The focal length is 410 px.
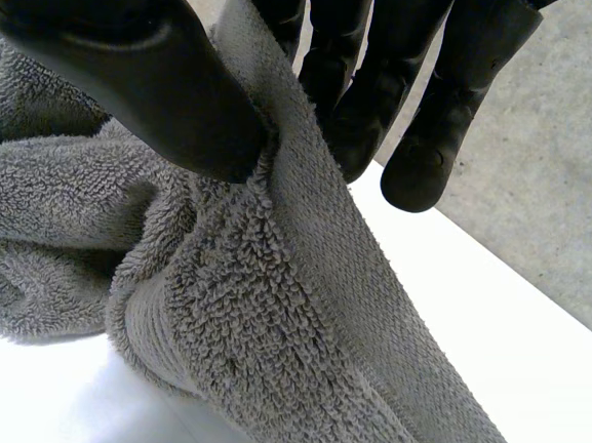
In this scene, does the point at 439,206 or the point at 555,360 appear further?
the point at 439,206

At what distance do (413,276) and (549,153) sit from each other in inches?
10.92

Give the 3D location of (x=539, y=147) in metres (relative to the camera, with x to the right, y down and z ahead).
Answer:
(0.332, -0.102, 0.557)

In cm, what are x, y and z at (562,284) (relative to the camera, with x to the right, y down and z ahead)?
(37.6, 8.9, 57.9)

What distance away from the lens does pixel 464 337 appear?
41.4 centimetres

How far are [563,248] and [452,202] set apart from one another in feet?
0.521

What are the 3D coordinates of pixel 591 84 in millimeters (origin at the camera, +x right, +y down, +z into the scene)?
(372, -173, 513)

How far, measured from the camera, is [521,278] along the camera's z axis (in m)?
0.587

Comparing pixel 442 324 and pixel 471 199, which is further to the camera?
pixel 471 199

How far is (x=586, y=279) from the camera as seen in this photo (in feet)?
1.847

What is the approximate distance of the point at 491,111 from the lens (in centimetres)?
57.7

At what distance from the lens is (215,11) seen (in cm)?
78.5

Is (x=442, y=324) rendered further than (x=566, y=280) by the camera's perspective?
No

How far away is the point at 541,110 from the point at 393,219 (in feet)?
0.818

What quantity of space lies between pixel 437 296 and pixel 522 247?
231mm

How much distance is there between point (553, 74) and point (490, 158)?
0.425 ft

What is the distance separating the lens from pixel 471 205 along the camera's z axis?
0.620 meters

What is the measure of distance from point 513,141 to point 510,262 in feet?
0.584

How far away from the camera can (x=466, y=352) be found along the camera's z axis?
39.8cm

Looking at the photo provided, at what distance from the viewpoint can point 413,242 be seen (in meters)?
0.521

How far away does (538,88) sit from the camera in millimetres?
543
